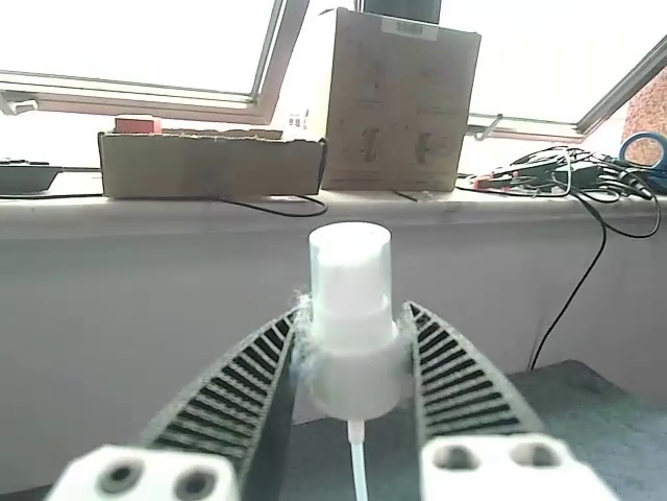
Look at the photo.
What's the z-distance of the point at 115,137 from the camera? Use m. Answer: 0.38 metres
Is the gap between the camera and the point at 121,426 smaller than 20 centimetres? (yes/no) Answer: no
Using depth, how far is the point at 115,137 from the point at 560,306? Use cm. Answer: 67 centimetres
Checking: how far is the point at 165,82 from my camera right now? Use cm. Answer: 77 centimetres
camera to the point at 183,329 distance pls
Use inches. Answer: 18 inches
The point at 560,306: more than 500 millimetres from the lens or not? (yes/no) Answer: yes
